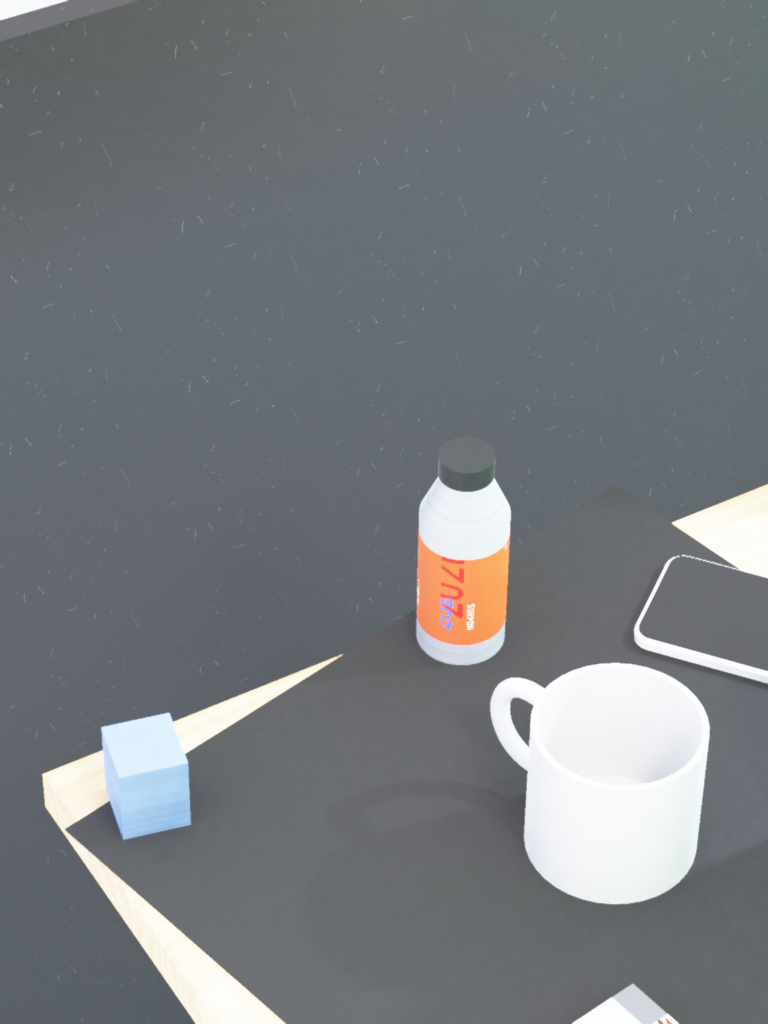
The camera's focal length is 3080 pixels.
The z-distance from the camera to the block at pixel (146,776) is 1.56 m.
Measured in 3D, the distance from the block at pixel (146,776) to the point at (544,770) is 0.20 m.
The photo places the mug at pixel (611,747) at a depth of 1.60 m.
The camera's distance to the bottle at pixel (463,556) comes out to 1.63 m.
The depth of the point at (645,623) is 1.70 m.
